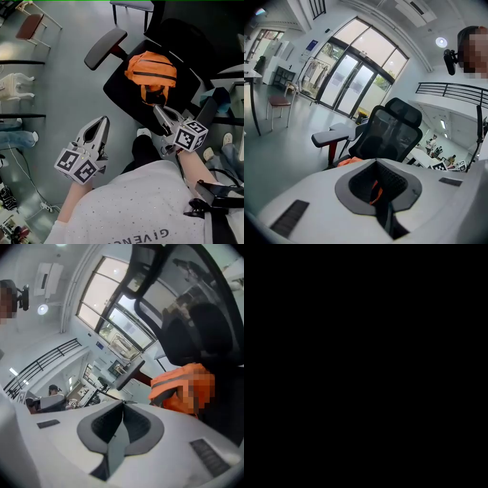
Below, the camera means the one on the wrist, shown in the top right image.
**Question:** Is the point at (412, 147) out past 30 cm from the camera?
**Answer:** Yes

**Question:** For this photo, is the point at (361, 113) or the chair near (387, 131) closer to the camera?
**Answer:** The chair near (387, 131)

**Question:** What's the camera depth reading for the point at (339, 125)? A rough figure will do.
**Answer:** Around 121 cm

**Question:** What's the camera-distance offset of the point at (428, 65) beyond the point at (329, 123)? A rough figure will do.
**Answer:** Around 48 cm

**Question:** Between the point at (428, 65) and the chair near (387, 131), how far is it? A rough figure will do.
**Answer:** Around 487 cm

